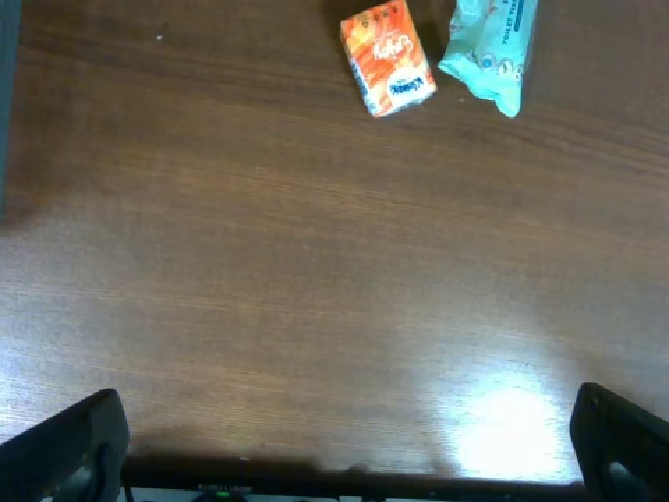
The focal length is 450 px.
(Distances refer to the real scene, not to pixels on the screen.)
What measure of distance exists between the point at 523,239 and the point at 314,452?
269mm

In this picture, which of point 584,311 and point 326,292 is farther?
point 584,311

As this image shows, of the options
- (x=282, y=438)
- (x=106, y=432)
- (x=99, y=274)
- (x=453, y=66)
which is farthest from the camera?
(x=282, y=438)

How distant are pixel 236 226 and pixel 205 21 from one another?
160mm

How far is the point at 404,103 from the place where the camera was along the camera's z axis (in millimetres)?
355

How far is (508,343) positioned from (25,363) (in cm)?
41.0

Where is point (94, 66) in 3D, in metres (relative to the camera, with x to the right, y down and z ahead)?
(-0.181, -0.140, 0.347)

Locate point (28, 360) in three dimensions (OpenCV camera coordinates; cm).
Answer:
(-24.4, 8.7, 36.7)

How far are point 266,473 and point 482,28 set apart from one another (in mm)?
402

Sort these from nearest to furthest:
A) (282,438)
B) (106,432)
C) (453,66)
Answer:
(106,432)
(453,66)
(282,438)

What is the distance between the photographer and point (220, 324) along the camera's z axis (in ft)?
1.250

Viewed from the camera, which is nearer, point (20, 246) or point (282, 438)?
point (20, 246)

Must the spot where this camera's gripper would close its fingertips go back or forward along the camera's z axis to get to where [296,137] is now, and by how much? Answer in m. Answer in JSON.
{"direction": "forward", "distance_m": 0.275}

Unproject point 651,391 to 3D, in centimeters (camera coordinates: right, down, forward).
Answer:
(31.9, 14.1, 43.8)

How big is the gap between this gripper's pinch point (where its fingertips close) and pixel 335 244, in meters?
0.292

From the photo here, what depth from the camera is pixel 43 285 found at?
36.1cm

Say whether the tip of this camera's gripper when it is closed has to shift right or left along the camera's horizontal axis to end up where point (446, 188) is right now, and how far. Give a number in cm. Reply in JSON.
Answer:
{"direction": "right", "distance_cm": 9.5}

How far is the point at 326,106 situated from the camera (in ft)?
1.212

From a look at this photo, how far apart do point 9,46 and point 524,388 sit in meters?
0.505

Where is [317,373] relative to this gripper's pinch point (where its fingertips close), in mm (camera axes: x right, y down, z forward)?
(-18, 73, 301)

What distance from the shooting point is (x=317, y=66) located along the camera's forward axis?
365 millimetres

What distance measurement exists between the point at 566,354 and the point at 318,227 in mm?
266

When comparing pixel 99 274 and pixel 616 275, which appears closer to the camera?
pixel 99 274

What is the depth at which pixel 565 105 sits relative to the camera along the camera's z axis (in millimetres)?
392

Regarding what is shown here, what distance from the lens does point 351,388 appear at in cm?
40.1

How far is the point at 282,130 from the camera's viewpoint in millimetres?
368

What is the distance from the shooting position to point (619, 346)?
0.427 meters
